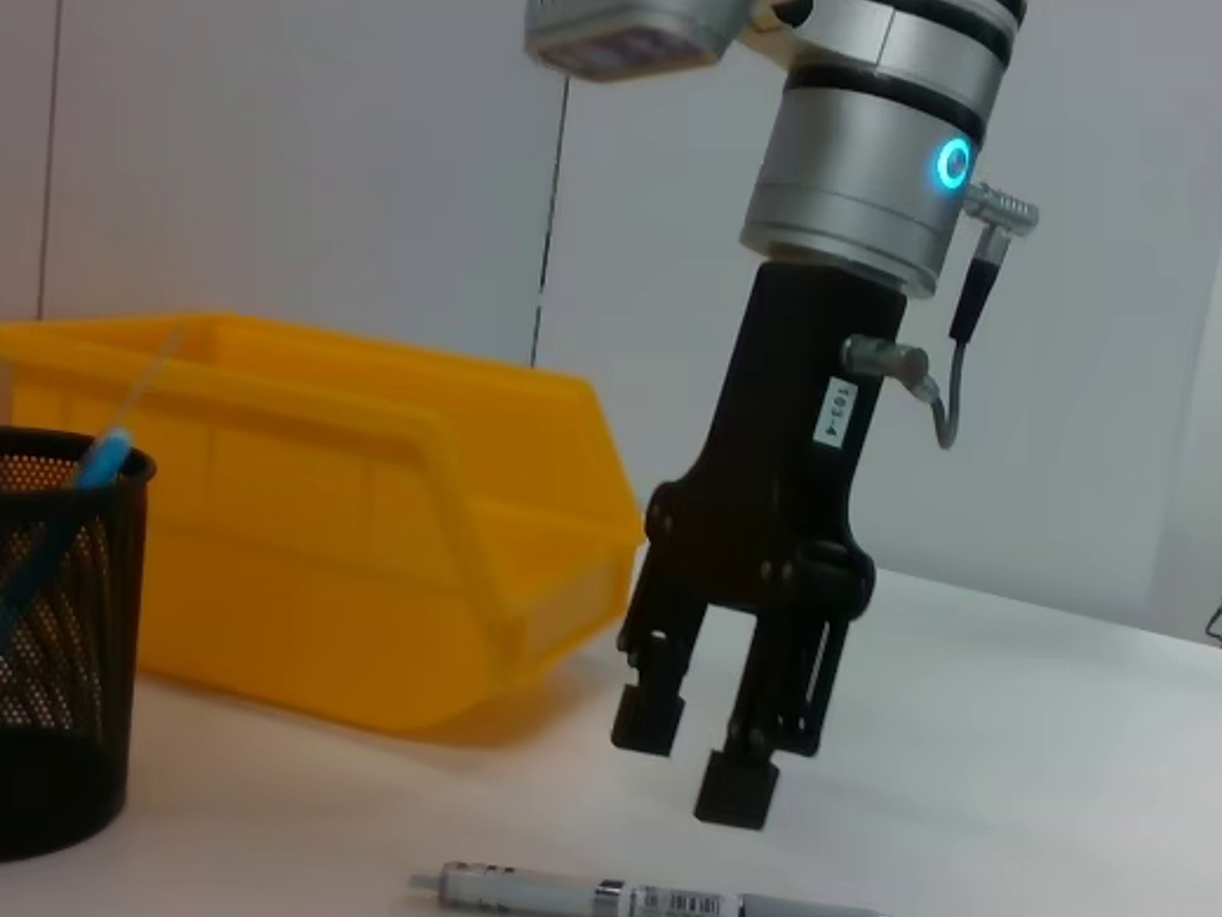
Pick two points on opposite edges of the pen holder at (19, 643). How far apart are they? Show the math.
True size ≈ 12.7 cm
Edge pixels: (45, 431), (45, 852)
Size in the image = 852 − 431 = 421 px
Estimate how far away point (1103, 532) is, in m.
0.831
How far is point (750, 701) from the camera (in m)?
0.385
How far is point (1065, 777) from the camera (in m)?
0.568
